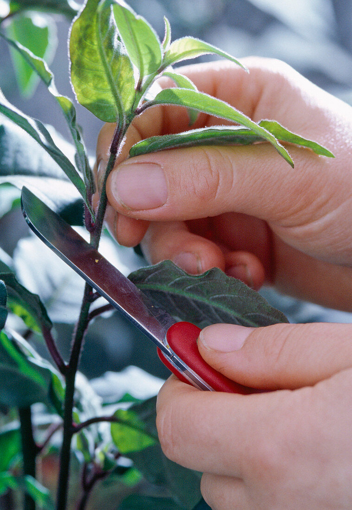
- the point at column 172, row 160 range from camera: 181 millimetres
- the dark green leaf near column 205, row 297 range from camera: 170 millimetres
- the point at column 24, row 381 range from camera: 196 millimetres
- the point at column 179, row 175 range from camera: 183 millimetres
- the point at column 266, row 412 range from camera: 150 millimetres
